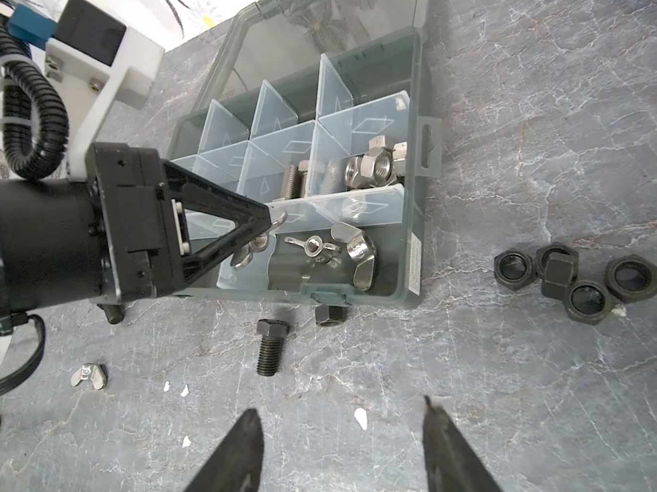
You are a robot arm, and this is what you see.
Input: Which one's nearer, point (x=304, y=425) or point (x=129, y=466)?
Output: point (x=304, y=425)
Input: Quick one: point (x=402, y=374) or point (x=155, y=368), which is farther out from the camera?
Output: point (x=155, y=368)
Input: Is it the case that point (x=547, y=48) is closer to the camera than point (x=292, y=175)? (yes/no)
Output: yes
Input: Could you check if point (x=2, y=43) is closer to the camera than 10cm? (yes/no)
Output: no
